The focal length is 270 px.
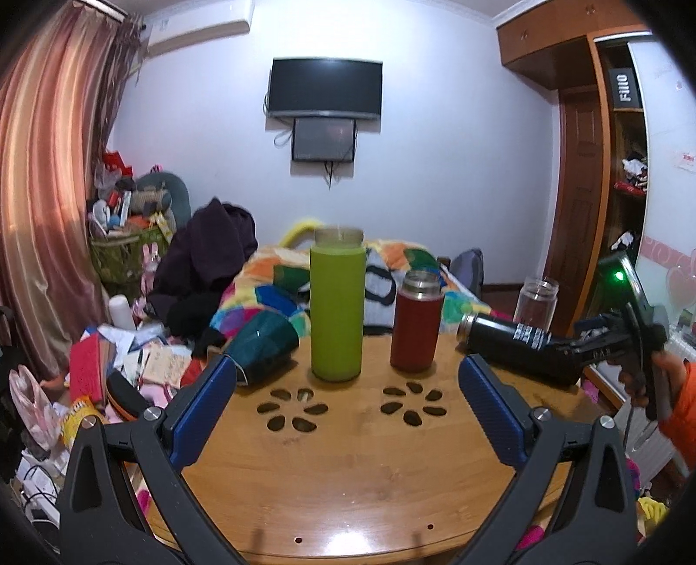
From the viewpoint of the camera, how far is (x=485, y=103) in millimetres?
1547

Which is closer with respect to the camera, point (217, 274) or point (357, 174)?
point (217, 274)

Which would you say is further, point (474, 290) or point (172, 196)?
point (474, 290)

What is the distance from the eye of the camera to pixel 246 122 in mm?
1460

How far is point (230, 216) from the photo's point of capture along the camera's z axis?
3.228ft

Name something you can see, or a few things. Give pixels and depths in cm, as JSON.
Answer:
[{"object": "green bottle", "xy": [337, 309], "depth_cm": 28.6}, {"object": "dark teal cup", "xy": [261, 343], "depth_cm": 29.3}, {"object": "red flask", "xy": [416, 322], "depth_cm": 30.8}, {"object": "round wooden table", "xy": [348, 478], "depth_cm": 18.1}, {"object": "black flask", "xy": [513, 343], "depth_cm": 31.1}]

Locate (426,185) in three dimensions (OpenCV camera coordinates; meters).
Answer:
(0.558, -0.684, 1.769)

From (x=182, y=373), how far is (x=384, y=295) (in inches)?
21.15

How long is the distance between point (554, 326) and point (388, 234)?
1533mm

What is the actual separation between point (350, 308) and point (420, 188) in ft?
5.62

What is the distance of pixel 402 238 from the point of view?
6.228 ft

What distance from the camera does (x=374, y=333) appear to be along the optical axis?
0.52m

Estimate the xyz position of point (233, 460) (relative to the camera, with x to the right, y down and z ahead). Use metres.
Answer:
(-0.104, 0.162, 0.186)

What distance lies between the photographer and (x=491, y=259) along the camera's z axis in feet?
6.73

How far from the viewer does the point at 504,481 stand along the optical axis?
156mm

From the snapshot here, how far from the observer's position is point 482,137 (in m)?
1.66

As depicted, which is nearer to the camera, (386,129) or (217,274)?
(217,274)

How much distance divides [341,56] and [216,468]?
6.762 feet
